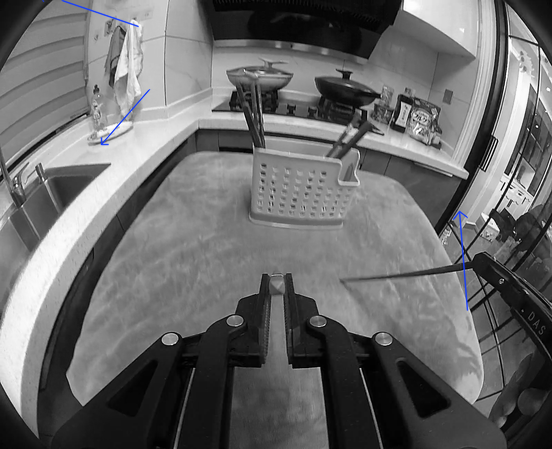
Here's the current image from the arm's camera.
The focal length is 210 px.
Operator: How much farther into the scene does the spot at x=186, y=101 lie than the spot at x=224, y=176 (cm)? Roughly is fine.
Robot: 30 cm.
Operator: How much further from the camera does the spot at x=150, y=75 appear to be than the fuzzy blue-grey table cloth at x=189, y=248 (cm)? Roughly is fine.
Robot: Roughly 23 cm.
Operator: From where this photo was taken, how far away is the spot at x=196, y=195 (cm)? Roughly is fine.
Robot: Roughly 44 cm.
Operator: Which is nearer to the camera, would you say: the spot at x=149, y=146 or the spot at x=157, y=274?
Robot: The spot at x=157, y=274 is closer.
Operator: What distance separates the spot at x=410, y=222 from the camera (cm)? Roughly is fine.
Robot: Around 46 cm.
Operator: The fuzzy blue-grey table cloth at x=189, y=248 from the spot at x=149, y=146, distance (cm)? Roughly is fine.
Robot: It comes to 37 cm.
